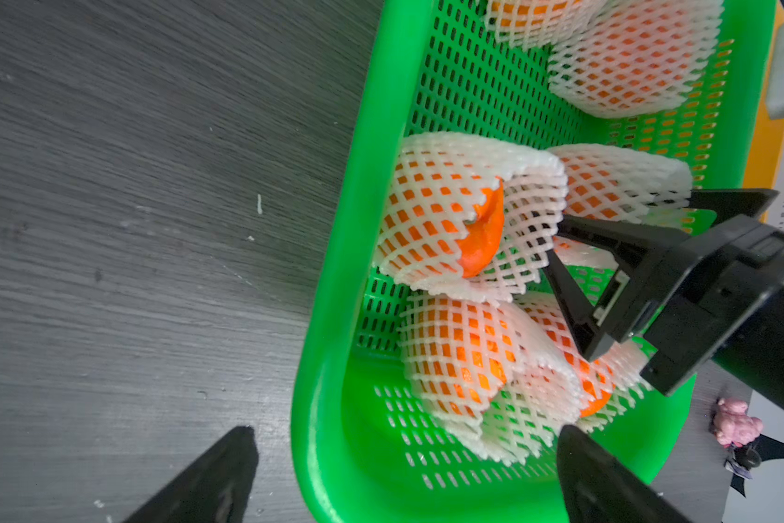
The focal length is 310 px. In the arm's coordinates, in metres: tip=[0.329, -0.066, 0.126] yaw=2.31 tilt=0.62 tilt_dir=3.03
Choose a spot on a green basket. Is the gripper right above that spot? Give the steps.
Green basket: pixel (400, 493)
Going straight down, the gripper lands at: (314, 344)
Gap right in the image: about 0.014 m
Gap up in the image: about -0.035 m
Image right, in the arm's axes = (cos(yaw), sin(yaw)) = (cos(2.31), sin(2.31)) = (-0.674, 0.739)
Image up, in the arm's axes = (-sin(yaw), cos(yaw)) = (-0.739, -0.674)
Move = gap right * image right + gap up * image up = 0.014 * (-0.674, 0.739) + (-0.035) * (-0.739, -0.674) = (0.016, 0.034) m
Goal = tip + move = (0.329, -0.066) + (0.016, 0.034) = (0.345, -0.032) m
Distance to move = sqrt(0.016^2 + 0.034^2) = 0.038 m
Lined up (within 0.02 m)? 0.038 >= 0.02, so no
